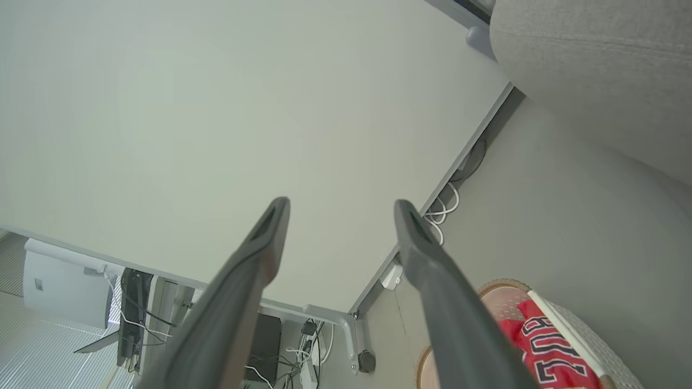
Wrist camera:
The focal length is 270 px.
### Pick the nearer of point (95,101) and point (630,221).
point (630,221)

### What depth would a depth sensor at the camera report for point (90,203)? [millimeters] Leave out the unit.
676

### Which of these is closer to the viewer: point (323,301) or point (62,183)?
point (62,183)

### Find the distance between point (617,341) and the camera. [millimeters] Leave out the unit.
353

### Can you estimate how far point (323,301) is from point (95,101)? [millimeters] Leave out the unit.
844

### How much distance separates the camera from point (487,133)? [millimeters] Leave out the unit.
757

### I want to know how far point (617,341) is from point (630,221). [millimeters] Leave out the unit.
181

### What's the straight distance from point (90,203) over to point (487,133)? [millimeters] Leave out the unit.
1108

